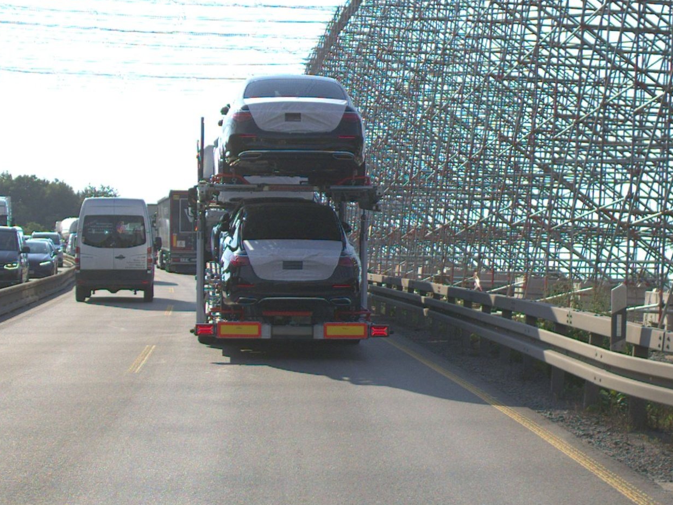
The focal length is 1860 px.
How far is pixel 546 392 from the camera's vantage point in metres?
19.6

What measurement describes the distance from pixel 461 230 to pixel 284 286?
3628cm

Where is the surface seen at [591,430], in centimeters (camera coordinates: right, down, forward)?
(213, 147, 1554)

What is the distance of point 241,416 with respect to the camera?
16.3 metres

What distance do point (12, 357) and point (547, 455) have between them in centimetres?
1168

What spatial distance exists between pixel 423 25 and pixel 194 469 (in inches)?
2486

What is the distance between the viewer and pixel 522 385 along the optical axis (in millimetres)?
20623

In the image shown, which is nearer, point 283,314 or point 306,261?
point 306,261

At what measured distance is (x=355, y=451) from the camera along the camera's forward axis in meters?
13.8

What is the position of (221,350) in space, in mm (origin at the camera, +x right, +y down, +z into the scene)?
(-1615, 1368, 26067)

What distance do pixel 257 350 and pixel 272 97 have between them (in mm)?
3958

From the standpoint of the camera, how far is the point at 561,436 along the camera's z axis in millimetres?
15080

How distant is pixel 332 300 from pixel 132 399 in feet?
20.3

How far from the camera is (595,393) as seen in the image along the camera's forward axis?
1875 centimetres

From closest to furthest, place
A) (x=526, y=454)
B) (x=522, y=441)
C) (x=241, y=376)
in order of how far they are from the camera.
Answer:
(x=526, y=454) < (x=522, y=441) < (x=241, y=376)

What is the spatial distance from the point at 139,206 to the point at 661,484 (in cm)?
3460

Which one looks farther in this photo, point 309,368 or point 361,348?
point 361,348

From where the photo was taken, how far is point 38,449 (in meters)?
13.5

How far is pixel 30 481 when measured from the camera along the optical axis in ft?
38.7

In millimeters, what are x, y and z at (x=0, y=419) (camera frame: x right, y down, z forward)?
(-2838, 1402, 15688)

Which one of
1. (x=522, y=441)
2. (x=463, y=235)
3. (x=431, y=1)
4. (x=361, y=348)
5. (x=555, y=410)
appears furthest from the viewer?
(x=431, y=1)

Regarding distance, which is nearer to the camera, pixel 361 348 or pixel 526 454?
pixel 526 454

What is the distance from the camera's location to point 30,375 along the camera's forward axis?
2073 cm
